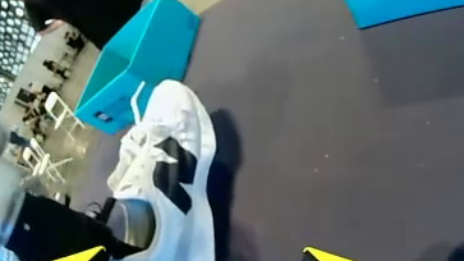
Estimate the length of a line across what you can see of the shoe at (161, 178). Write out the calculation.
Actual size ≈ 12.7 cm
Edges: (109, 178), (206, 179)
Size in the image = sqrt((206 - 109)^2 + (179 - 178)^2) = 97 px
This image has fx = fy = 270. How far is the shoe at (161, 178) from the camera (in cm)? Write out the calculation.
Depth = focal length * actual size / size in the image = 270 * 12.7 / 97 = 35.4 cm
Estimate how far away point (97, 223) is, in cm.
26.4
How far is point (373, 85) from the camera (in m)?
0.282
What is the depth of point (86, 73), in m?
5.212
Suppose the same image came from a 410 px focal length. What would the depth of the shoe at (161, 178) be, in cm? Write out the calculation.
Depth = focal length * actual size / size in the image = 410 * 12.7 / 97 = 53.7 cm
